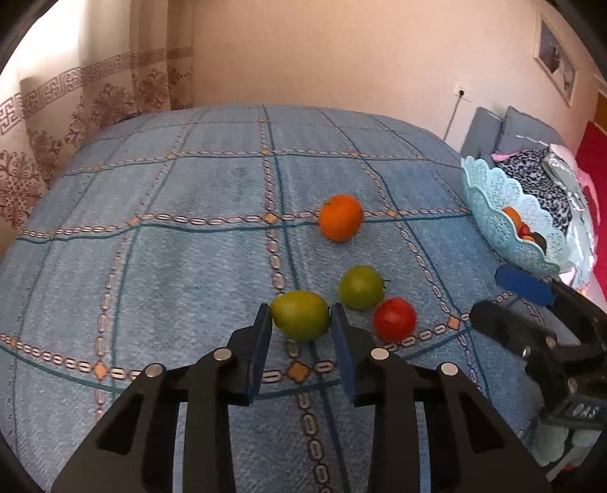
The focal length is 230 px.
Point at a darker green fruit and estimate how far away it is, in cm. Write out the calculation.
Pixel: (360, 286)
Endpoints: (356, 310), (367, 265)
Size in the image = sqrt((367 - 356)**2 + (310 - 265)**2) = 46 px
Physical size ~ 3.0 cm
Distance = focal length * physical size / size in the image = 230 * 3.0 / 46 = 15.0 cm
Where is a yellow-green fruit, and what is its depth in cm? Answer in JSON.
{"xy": [301, 315], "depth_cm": 11.4}
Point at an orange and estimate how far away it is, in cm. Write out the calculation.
Pixel: (340, 217)
Endpoints: (341, 194), (341, 242)
Size in the image = 242 - 194 = 48 px
Physical size ~ 3.8 cm
Distance = focal length * physical size / size in the image = 230 * 3.8 / 48 = 18.2 cm
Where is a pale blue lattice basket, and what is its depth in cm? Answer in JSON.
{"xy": [493, 223], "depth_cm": 17.8}
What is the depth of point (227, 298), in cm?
14.7
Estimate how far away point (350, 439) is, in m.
0.096
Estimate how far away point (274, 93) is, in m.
0.950
